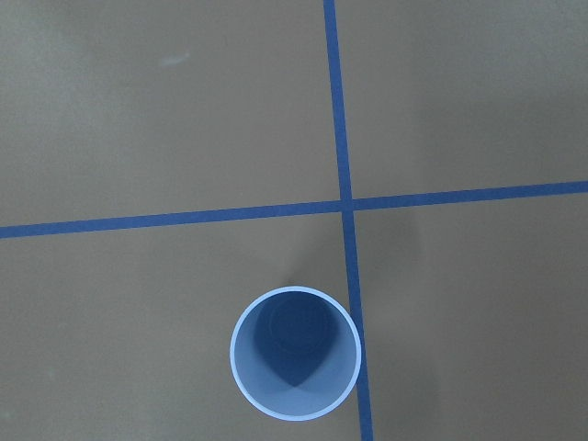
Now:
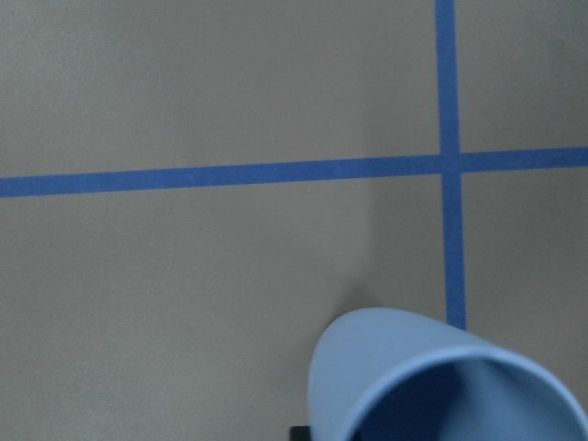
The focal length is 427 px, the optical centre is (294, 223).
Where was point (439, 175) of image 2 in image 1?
[340, 213]
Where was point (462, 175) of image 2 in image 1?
[354, 212]
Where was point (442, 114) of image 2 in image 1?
[340, 176]
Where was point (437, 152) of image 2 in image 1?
[338, 198]
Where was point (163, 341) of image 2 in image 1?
[176, 316]
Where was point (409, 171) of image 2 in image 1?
[322, 210]
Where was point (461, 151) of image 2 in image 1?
[353, 197]
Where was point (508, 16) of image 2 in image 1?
[377, 119]
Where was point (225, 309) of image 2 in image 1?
[213, 296]
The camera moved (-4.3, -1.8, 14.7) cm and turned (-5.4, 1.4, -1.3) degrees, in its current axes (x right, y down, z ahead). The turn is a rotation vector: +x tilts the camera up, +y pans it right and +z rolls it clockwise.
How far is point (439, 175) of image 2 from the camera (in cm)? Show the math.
In image 1: (340, 213)
Lens distortion: small
Without the rotation = (340, 213) rotated by (5.4, -1.4, 1.3) degrees = (330, 174)
Shift in x = 330 - 439 = -109 px
Pixels from centre = 330 - 294 = 36 px
Depth = (focal length × move right - pixels from centre × move ahead) / shift = (427 × (-4.3) - 36 × 14.7) / (-109) = (-1836.1 - 529.2) / (-109) = -2365.3 / (-109) = 21.7 cm
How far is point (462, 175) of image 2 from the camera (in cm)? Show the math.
In image 1: (354, 212)
Lens distortion: small
Without the rotation = (354, 212) rotated by (5.4, -1.4, 1.3) degrees = (344, 173)
Shift in x = 344 - 462 = -118 px
Pixels from centre = 344 - 294 = 50 px
Depth = (focal length × move right - pixels from centre × move ahead) / shift = (427 × (-4.3) - 50 × 14.7) / (-118) = (-1836.1 - 735) / (-118) = -2571.1 / (-118) = 21.8 cm
